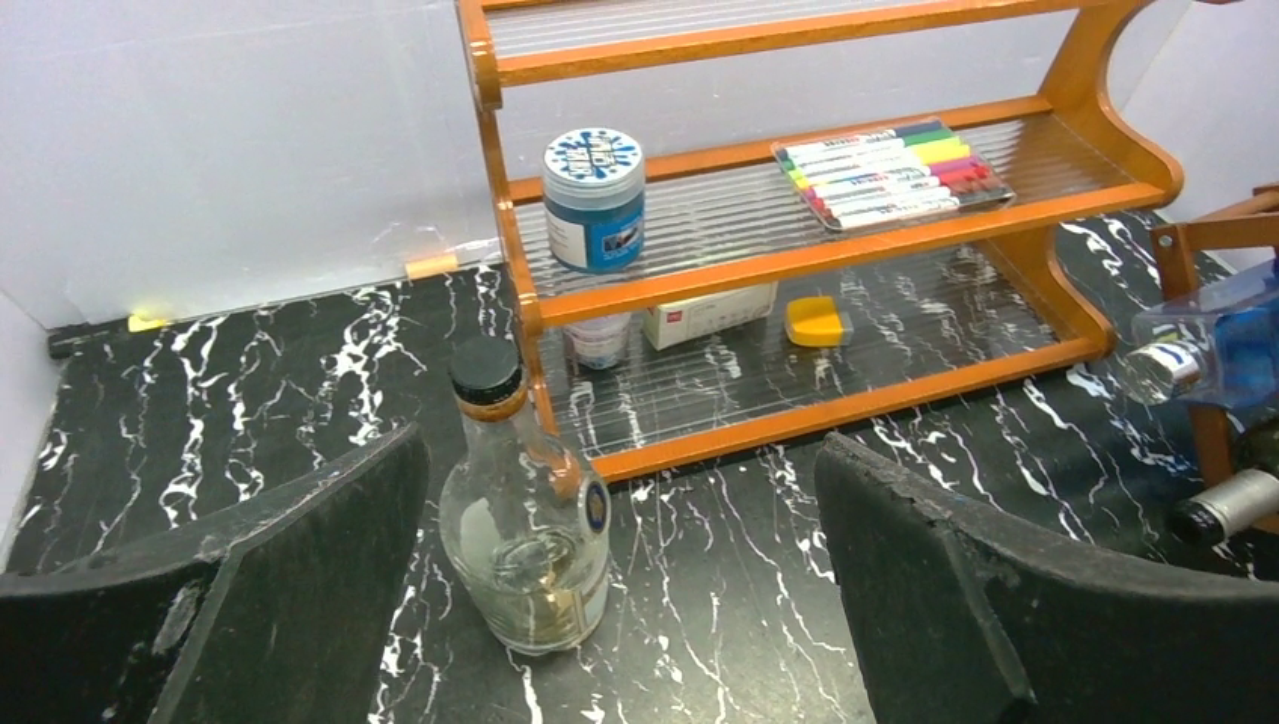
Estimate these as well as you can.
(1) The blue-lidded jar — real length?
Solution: approximately 8.9 cm
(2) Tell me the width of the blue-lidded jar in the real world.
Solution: approximately 6.0 cm
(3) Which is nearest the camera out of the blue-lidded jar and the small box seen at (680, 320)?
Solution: the blue-lidded jar
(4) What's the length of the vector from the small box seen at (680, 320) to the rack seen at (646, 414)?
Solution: approximately 8.2 cm
